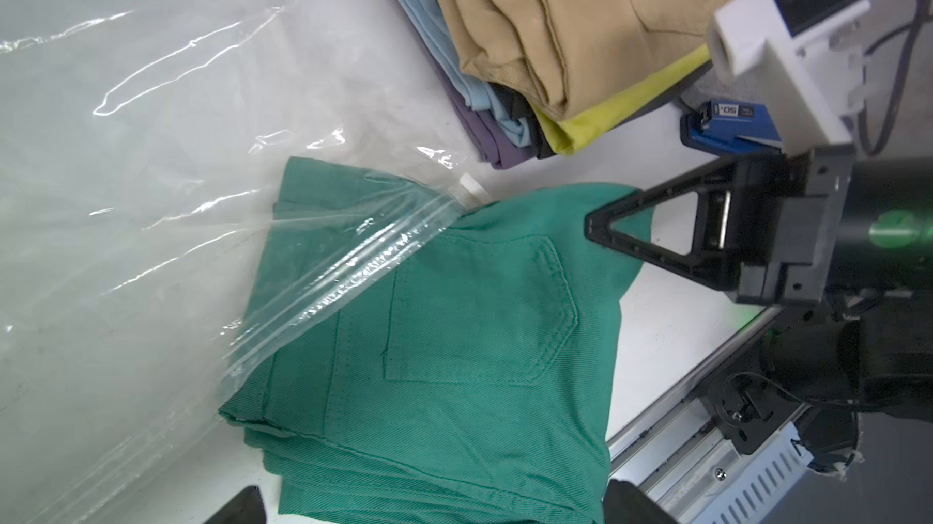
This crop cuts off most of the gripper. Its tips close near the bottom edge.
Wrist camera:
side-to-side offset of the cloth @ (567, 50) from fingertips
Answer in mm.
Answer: right 87
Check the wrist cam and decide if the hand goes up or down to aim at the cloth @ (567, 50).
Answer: up
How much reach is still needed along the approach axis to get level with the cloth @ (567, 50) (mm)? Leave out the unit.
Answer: 221
